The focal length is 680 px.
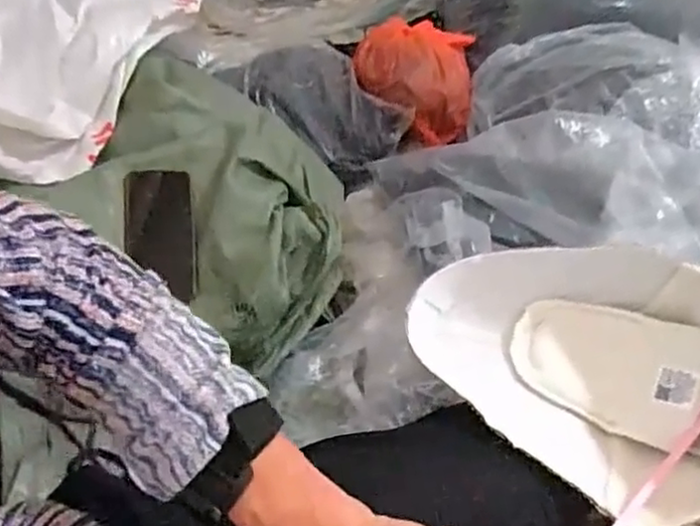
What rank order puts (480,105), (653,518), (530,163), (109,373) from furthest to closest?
(480,105) > (530,163) > (653,518) > (109,373)

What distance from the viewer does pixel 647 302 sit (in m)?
0.47

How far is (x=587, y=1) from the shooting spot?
3.445 ft

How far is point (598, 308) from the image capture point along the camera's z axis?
485mm

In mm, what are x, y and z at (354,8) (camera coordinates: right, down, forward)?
(7, -469, 1270)

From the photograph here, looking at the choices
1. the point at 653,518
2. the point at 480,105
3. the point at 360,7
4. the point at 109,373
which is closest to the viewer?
the point at 109,373

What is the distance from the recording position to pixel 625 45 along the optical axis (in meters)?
1.04

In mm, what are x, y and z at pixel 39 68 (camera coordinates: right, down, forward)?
(-398, -247, 860)

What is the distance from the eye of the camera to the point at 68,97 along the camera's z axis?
0.88 metres

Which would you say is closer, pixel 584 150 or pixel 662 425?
pixel 662 425

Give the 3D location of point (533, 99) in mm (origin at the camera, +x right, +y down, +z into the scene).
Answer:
(243, -215, 913)

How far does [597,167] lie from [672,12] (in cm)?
39.3

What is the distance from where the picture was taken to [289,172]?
2.993 ft

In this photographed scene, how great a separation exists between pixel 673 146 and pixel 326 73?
0.49 meters

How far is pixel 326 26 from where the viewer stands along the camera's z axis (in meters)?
1.26

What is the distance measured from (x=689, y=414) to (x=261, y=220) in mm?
428

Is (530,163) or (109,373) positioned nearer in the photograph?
(109,373)

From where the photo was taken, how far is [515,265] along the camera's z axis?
0.49m

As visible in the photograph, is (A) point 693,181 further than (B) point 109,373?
Yes

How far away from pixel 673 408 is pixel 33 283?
0.41 m

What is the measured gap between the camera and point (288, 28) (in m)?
1.26

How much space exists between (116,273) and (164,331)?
3.6 cm

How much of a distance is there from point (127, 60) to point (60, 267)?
26.35 inches
